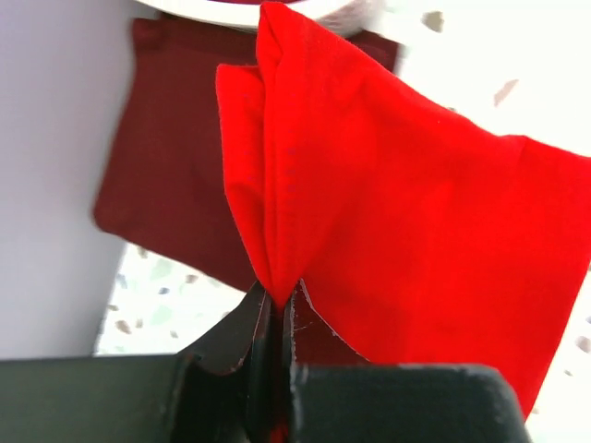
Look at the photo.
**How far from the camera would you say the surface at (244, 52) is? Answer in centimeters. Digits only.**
28.8

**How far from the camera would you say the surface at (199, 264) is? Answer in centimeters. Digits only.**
30.8

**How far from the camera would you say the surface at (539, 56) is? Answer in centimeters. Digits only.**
24.0

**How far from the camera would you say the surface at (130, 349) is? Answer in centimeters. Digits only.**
36.5

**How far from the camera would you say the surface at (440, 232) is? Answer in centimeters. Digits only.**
22.6

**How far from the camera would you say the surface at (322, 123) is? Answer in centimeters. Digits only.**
16.0

